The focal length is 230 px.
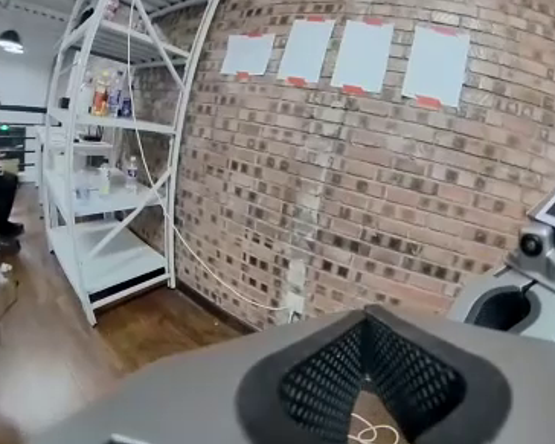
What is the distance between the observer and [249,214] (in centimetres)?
112.5

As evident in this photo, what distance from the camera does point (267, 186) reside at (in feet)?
3.409

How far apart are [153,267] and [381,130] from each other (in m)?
1.510

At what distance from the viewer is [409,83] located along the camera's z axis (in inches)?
24.69

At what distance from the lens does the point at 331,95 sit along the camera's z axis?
80.0cm

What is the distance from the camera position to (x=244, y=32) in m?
0.984

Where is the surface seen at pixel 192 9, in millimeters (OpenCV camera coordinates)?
(-668, -1315, 1199)

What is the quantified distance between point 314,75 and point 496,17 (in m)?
0.765

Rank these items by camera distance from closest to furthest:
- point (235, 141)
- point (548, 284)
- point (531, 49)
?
1. point (548, 284)
2. point (531, 49)
3. point (235, 141)

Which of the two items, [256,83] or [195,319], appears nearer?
[256,83]

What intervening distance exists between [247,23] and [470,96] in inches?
43.52

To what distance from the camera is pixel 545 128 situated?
0.381 meters

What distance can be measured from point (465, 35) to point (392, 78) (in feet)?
1.088

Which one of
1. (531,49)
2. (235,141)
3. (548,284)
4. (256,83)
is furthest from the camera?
(235,141)

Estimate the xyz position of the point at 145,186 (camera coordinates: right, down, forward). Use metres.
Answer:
(-0.868, -0.206, 1.515)

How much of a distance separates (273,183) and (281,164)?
0.094 m

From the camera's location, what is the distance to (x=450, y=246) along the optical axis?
660 mm

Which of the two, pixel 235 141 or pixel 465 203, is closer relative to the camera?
pixel 465 203

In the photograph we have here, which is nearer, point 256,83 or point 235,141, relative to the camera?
point 256,83

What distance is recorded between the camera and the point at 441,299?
71.1cm

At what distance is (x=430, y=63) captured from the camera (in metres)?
0.567

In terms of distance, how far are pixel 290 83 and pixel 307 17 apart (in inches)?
12.58

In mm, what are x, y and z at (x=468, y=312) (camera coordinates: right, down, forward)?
(123, 67, 116)
